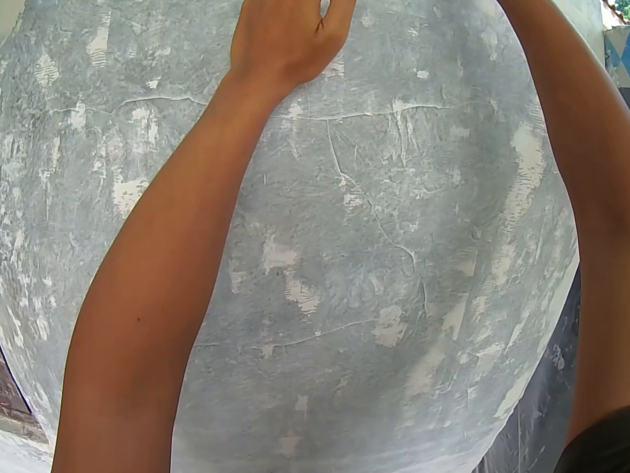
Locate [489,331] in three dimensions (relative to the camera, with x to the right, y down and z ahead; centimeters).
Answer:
(25.0, 13.8, 40.8)

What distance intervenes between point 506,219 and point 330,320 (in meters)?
0.25

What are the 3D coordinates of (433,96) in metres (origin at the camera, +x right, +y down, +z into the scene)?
(0.119, -0.140, 0.291)

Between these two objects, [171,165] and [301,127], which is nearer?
[171,165]

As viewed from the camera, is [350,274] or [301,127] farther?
[350,274]

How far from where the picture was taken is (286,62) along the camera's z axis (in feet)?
0.70

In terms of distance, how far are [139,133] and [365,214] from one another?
0.23 m

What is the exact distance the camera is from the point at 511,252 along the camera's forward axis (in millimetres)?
371

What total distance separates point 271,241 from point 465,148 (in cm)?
22.5

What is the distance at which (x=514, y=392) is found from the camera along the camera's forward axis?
0.48 m

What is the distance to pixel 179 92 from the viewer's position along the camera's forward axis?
24.5 cm

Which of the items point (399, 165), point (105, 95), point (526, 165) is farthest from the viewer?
point (526, 165)

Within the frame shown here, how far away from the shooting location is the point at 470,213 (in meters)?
0.34

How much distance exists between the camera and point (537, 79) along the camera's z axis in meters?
0.19

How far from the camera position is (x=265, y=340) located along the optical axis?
33.8cm

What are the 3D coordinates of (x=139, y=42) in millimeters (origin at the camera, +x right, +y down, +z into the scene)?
(-155, -170, 220)

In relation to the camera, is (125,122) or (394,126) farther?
(394,126)

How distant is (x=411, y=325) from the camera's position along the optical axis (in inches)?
14.67

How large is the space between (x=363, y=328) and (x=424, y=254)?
0.11m

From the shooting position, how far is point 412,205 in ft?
1.06

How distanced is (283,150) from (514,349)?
1.511 ft

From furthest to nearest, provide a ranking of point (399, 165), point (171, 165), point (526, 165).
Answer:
point (526, 165) > point (399, 165) > point (171, 165)

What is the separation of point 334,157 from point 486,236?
21.2 centimetres
